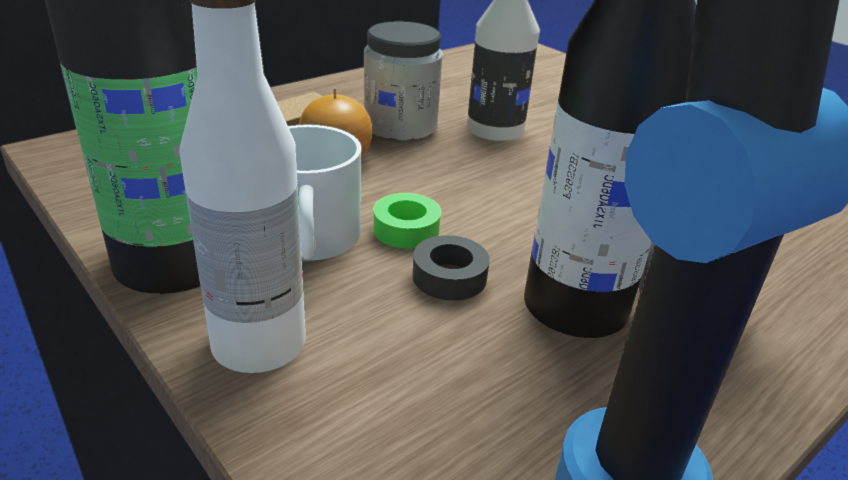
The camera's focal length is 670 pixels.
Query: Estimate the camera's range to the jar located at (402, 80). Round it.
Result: 26 in.
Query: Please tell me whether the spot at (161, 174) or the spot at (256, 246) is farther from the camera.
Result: The spot at (161, 174).
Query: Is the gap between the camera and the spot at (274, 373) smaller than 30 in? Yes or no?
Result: Yes.
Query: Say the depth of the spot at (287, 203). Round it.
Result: 14 in.
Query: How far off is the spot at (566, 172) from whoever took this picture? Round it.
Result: 16 in.
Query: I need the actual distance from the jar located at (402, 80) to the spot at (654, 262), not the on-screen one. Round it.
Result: 17 in.
